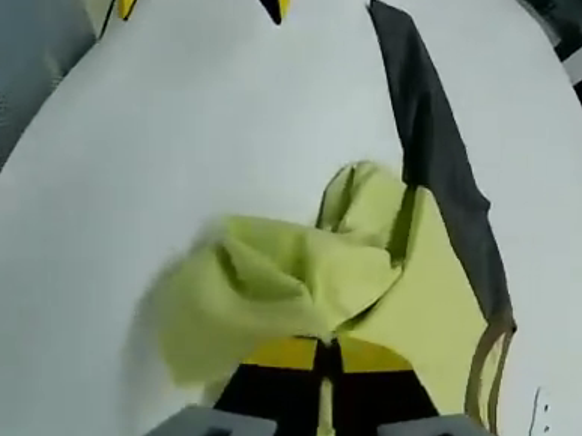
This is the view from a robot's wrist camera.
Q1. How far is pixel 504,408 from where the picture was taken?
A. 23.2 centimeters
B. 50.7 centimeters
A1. A

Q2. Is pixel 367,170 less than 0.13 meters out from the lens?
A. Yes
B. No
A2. B

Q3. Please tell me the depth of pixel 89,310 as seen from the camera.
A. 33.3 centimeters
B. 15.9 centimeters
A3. B

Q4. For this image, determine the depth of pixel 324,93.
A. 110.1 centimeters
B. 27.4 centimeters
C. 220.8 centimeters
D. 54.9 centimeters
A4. B

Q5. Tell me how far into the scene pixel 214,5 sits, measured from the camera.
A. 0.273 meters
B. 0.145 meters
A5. A

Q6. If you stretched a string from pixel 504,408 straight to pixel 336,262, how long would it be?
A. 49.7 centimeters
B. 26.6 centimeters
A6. B

